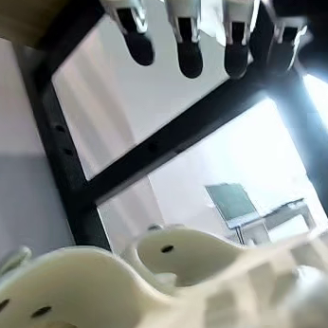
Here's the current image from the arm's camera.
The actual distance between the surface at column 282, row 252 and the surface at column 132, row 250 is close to 10 cm.
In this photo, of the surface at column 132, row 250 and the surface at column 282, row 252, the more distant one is the surface at column 132, row 250.
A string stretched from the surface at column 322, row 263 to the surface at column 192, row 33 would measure 13 cm.
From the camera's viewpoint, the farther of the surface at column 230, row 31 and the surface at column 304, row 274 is the surface at column 230, row 31.
